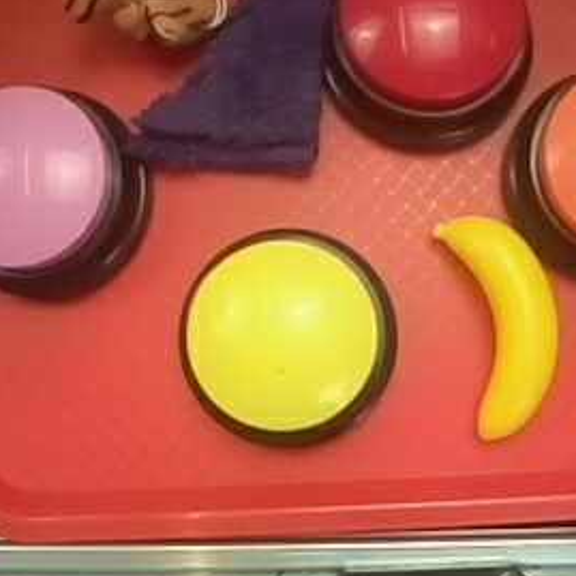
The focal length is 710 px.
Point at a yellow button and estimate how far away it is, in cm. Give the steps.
Pixel: (288, 335)
Endpoints: (180, 337), (395, 337)
Apparent size = 395 - 180 = 215 px
True size ≈ 8.0 cm
Depth = focal length · true size / apparent size = 710 · 8.0 / 215 = 26.4 cm
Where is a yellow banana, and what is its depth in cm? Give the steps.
Pixel: (512, 326)
Endpoints: (483, 216), (529, 419)
Apparent size = √((529 - 483)² + (419 - 216)²) = 208 px
True size ≈ 8.2 cm
Depth = focal length · true size / apparent size = 710 · 8.2 / 208 = 28.0 cm
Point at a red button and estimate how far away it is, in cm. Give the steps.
Pixel: (431, 26)
Endpoints: (332, 27), (527, 27)
Apparent size = 527 - 332 = 195 px
True size ≈ 7.5 cm
Depth = focal length · true size / apparent size = 710 · 7.5 / 195 = 27.3 cm
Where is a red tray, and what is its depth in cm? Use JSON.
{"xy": [365, 482], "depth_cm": 28.9}
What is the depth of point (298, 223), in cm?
29.1
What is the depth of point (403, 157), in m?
0.293
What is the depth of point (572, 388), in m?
0.291
